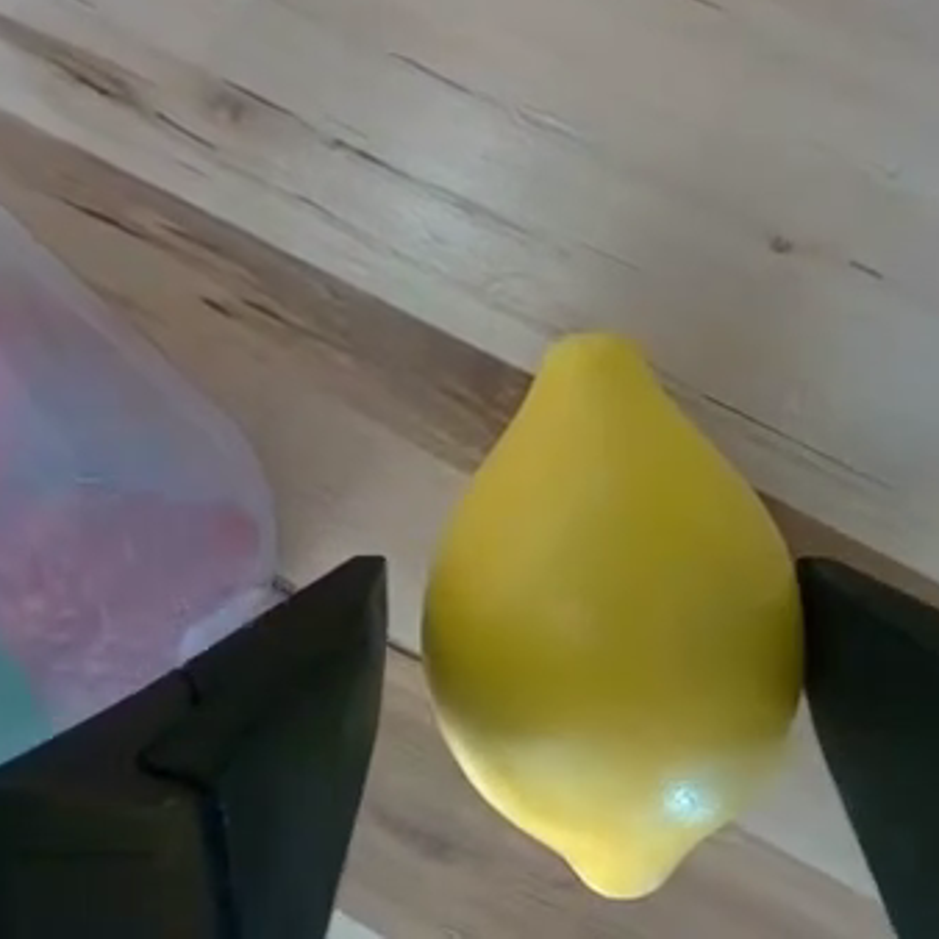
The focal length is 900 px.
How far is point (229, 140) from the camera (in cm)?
13.4
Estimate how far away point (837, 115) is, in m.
0.118
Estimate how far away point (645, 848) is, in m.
0.094
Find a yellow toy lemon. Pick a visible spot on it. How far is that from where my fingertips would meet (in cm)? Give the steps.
Where the fingertips would meet: pixel (610, 604), depth: about 11.0 cm
Yellow toy lemon: pixel (615, 620), depth: about 9.0 cm
Ahead = object depth - fingertip depth = 9.0 - 11.0 = -2.0 cm
Right of the fingertips: about -0.1 cm
Down from the fingertips: about -0.2 cm
Total distance = sqrt(ahead^2 + right^2 + down^2) = sqrt((-2.0)^2 + (-0.1)^2 + (-0.2)^2) = 2.0 cm
